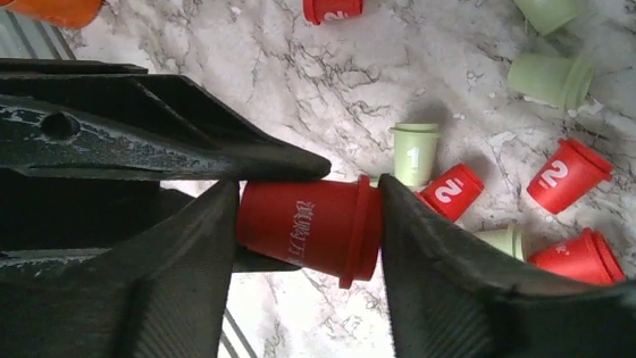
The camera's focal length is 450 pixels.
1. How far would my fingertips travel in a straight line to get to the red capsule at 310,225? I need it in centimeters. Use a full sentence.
The red capsule at 310,225 sits 1.8 centimeters from the gripper's fingertips.
